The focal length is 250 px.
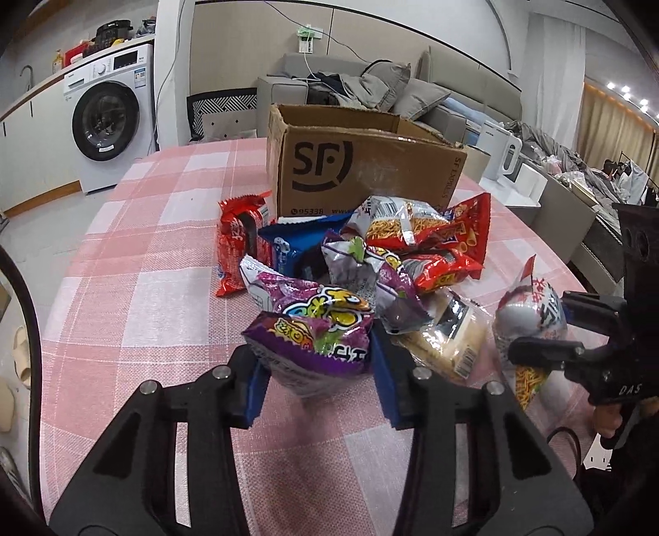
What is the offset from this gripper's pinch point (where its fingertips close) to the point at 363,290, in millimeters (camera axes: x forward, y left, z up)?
(28, -26, 15)

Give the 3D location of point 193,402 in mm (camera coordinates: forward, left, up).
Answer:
(60, 39, -43)

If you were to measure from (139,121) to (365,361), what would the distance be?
1700 mm

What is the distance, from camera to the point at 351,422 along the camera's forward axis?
13.7cm

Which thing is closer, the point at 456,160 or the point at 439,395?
the point at 439,395

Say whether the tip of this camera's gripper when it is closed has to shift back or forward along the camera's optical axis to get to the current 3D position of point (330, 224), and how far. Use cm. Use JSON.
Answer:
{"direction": "forward", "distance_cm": 5.5}

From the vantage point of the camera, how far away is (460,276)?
7.32 inches

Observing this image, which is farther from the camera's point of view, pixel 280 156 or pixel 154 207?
pixel 154 207

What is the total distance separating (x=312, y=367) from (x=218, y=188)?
312 mm

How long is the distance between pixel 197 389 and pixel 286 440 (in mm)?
92

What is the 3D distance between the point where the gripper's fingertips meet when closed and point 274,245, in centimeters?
7.0

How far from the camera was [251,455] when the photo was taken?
0.371 ft

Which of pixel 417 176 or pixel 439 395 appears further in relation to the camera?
pixel 417 176

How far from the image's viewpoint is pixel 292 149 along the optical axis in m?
0.21

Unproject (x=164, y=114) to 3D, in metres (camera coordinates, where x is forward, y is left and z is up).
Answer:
(1.145, 0.976, 0.887)

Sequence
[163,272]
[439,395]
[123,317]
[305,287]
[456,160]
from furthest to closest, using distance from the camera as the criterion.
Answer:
[456,160] → [163,272] → [123,317] → [305,287] → [439,395]

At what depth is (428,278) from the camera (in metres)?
0.17

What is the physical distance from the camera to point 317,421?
0.14m

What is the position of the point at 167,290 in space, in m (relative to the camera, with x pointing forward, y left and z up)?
(0.193, 0.137, -0.028)

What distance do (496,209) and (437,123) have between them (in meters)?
1.59

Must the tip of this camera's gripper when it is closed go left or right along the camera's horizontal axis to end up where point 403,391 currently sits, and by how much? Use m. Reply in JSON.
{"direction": "right", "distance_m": 0.027}

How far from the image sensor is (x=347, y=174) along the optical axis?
24.1cm

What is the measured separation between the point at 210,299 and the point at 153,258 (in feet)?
0.29

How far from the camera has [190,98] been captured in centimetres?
147.9

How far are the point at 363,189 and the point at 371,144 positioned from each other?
0.05m

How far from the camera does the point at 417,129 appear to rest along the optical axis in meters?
0.33

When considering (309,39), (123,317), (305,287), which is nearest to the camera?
(305,287)
